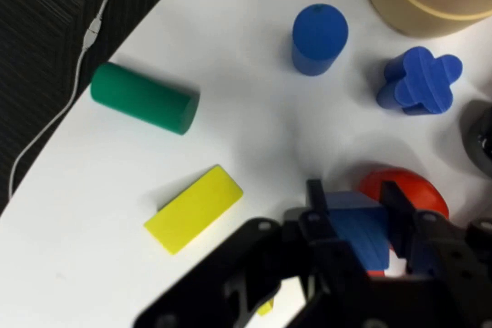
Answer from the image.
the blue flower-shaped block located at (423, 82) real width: 4.7 centimeters
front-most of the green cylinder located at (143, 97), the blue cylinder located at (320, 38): the blue cylinder
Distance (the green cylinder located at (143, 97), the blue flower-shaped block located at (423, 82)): 17.6 centimeters
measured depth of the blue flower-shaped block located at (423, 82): 19.9 centimeters
